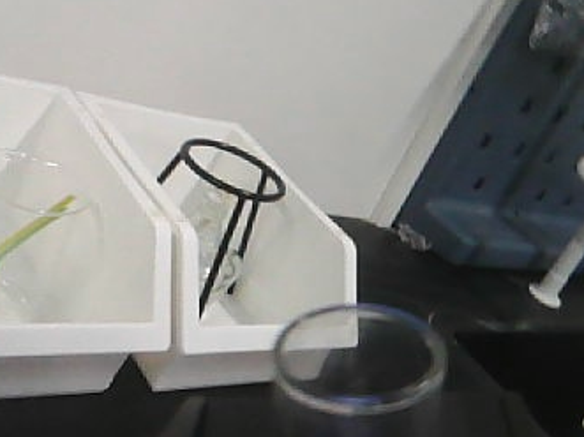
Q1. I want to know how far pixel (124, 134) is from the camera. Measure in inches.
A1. 27.1 in

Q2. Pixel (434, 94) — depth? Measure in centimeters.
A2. 96.4 cm

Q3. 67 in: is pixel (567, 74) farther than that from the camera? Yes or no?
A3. No

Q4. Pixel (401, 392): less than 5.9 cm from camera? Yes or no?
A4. No

